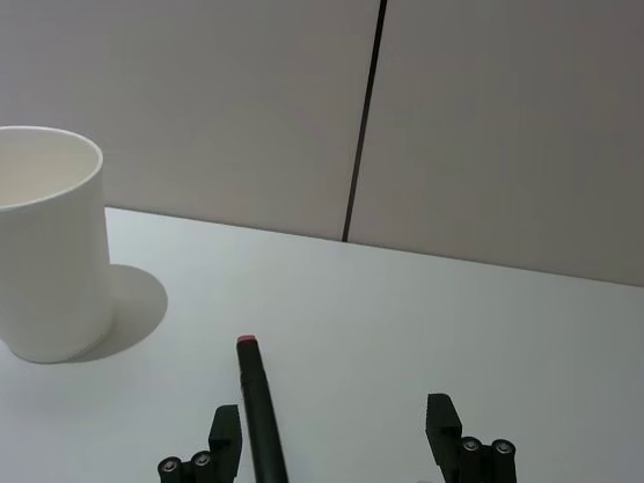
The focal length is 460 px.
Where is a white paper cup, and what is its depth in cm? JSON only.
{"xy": [30, 226], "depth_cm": 21.8}
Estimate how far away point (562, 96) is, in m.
0.31
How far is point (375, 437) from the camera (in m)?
0.27
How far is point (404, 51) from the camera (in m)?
0.30
